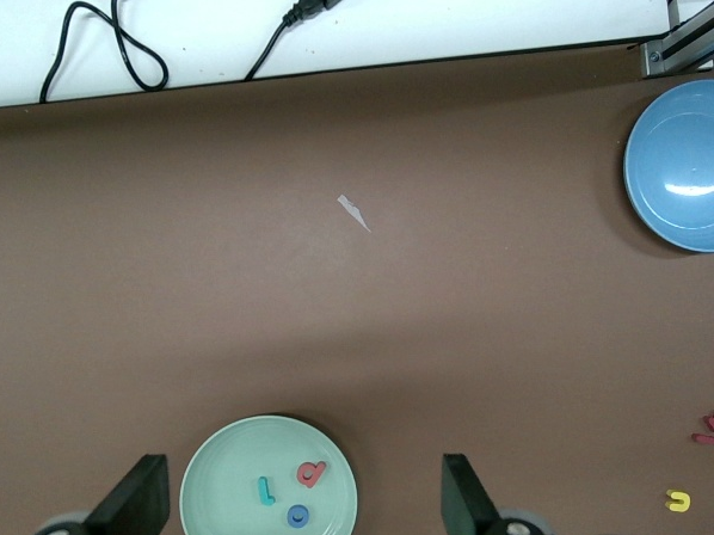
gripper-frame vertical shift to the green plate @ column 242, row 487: 198 mm down
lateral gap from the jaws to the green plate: 97 mm to the left
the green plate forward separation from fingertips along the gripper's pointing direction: 350 mm
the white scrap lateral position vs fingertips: 20 mm to the right
